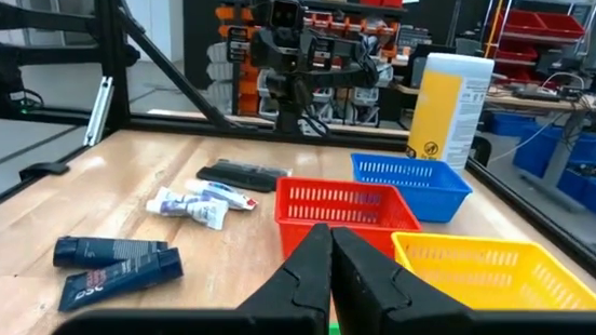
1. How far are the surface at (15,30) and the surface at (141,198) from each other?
0.542 m or so.
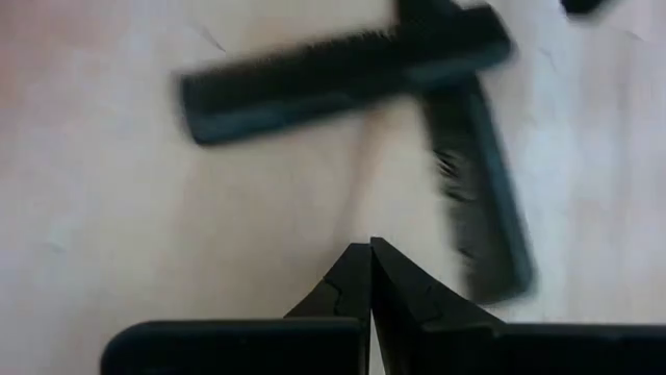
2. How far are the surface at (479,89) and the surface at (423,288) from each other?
0.078 m or so.
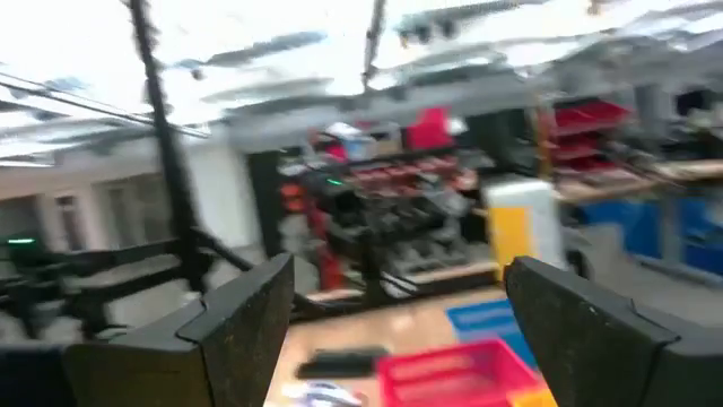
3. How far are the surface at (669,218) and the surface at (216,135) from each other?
4.544 m or so.
